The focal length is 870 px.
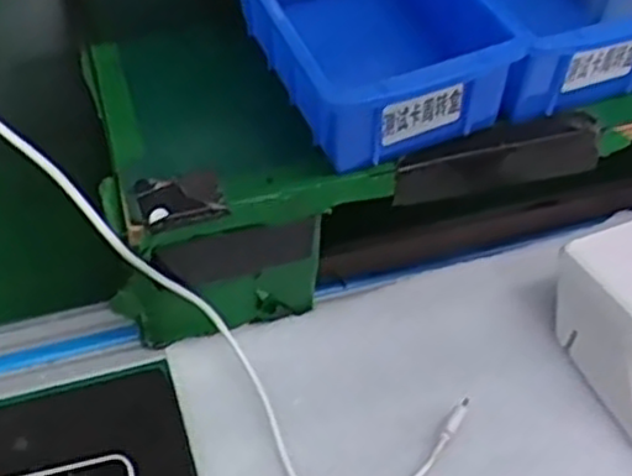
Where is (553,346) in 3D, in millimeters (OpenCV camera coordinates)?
(124, 57, 467)

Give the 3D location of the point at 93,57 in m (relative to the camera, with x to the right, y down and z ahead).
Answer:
(-0.117, -0.094, 0.444)

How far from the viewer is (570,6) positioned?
49.6 centimetres

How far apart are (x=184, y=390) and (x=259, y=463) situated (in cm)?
5.5

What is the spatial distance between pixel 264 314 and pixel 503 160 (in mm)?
145

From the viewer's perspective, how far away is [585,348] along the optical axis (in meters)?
0.447

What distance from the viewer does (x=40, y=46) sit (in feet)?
1.971

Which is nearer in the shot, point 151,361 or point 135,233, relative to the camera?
point 135,233

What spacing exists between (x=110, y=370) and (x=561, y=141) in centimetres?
25.4

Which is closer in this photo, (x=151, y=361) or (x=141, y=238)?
(x=141, y=238)

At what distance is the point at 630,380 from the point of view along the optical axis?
1.371 ft

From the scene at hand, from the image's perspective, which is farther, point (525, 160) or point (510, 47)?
point (525, 160)

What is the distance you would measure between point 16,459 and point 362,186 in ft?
0.677

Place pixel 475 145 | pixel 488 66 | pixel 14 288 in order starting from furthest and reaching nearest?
pixel 14 288
pixel 475 145
pixel 488 66

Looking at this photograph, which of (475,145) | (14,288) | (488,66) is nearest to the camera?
(488,66)

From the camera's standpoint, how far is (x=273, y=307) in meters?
0.457

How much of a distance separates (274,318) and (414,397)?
0.082 metres

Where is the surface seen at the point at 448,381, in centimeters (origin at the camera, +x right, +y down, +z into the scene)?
(6.8, 7.3, 45.5)

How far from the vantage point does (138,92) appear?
495mm

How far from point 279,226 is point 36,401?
0.151 metres

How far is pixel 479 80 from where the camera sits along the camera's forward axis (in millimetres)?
380

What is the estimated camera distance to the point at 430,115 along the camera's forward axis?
39.0 cm

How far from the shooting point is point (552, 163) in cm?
44.0
